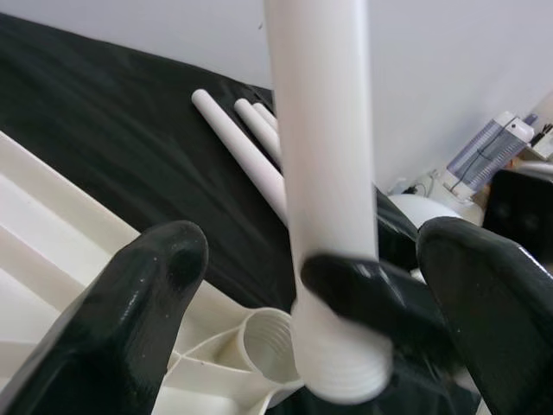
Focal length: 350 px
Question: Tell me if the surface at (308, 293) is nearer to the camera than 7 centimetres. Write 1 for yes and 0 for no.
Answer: 0

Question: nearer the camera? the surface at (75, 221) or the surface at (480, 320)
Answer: The surface at (480, 320)

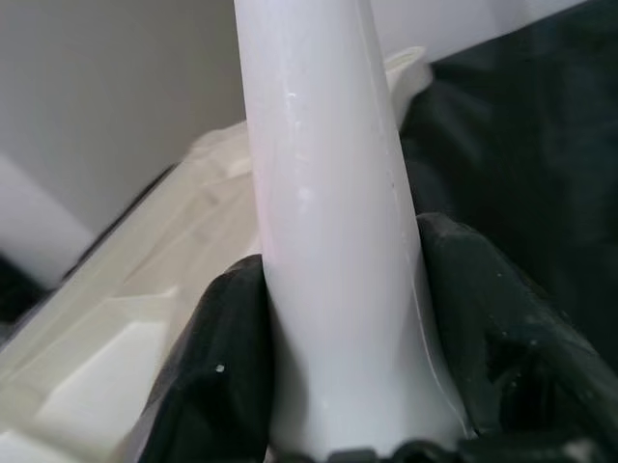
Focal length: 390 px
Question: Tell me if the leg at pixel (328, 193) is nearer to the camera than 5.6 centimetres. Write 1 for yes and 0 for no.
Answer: 0

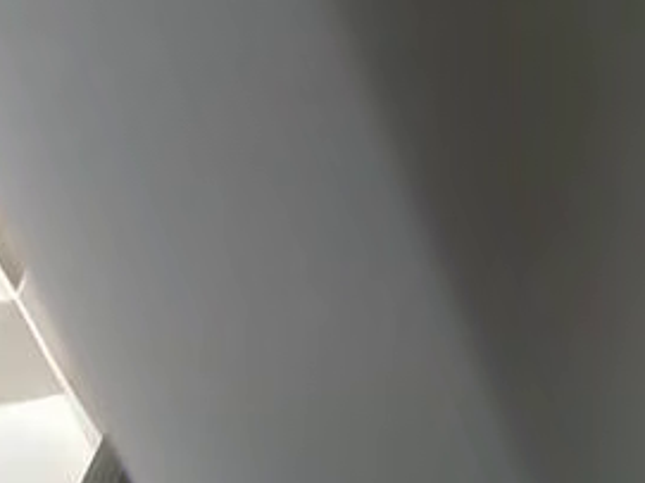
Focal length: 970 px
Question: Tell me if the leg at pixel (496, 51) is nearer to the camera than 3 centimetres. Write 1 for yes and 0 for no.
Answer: 0

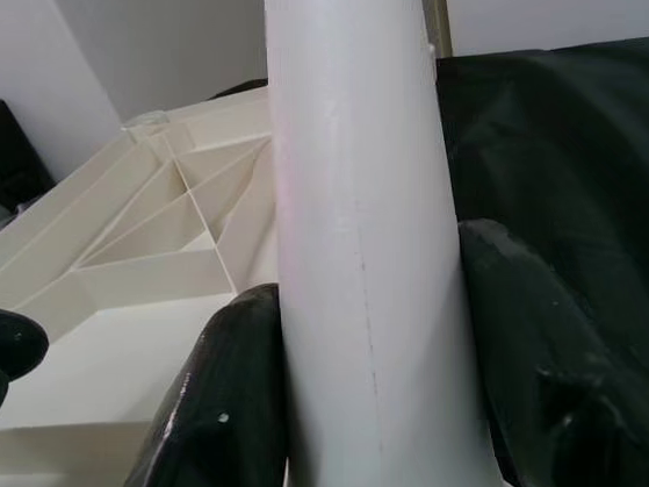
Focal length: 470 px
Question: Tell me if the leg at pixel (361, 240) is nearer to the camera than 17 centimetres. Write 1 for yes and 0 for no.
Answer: 1

